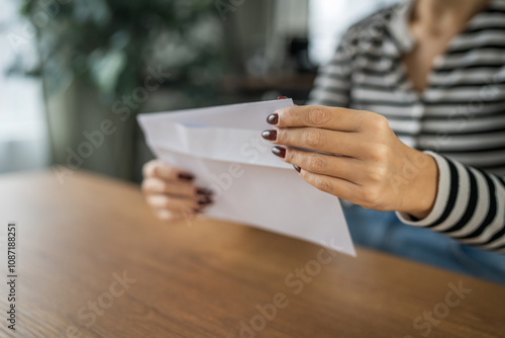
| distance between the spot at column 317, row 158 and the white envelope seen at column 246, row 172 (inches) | 4 |
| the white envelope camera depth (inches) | 21 |
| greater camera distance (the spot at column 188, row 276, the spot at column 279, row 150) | spot at column 188, row 276 |
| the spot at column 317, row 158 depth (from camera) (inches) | 18 |
